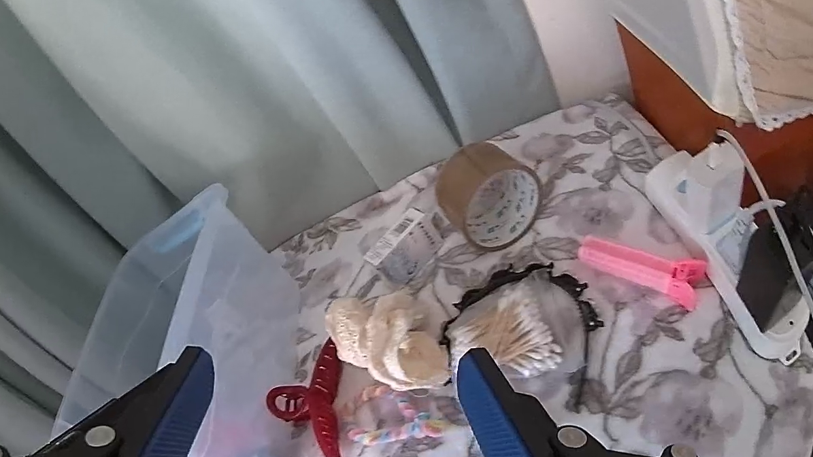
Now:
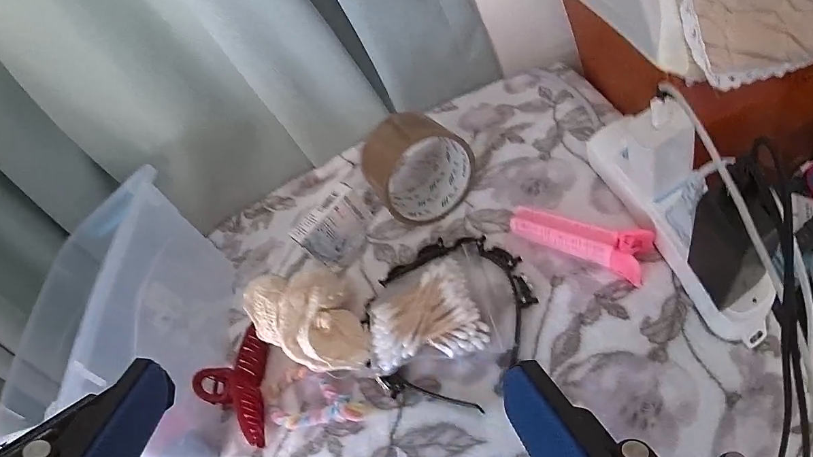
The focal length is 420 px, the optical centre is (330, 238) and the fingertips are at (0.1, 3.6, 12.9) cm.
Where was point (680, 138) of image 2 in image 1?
[732, 176]
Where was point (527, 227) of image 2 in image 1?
[594, 256]
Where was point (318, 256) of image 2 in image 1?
[390, 279]
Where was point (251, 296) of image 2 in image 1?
[333, 317]
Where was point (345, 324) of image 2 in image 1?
[424, 345]
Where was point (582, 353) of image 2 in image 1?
[643, 372]
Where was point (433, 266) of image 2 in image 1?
[508, 291]
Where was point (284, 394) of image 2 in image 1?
[359, 412]
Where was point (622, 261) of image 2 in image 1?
[679, 288]
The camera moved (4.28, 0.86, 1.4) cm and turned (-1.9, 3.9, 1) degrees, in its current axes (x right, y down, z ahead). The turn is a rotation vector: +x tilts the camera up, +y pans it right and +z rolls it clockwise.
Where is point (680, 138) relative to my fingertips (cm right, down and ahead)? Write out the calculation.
In image 1: (732, 176)
Lens distortion: too large to triangulate
Depth by eye ~ 17.5 cm
Right of the camera ~ 20.4 cm
Down from the camera ~ -5.8 cm
From the fingertips = (right, down, depth) - fingertips = (20.4, -5.8, 17.5) - (0.1, 3.6, 12.9) = (20.3, -9.4, 4.6) cm
Would closing now pinch that exact spot? no
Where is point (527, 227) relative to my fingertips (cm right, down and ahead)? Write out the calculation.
In image 1: (594, 256)
Lens distortion: too large to triangulate
Depth by eye ~ 27.5 cm
Right of the camera ~ 14.0 cm
Down from the camera ~ -0.8 cm
From the fingertips = (right, down, depth) - fingertips = (14.0, -0.8, 27.5) - (0.1, 3.6, 12.9) = (13.9, -4.4, 14.6) cm
Would closing now pinch that exact spot? no
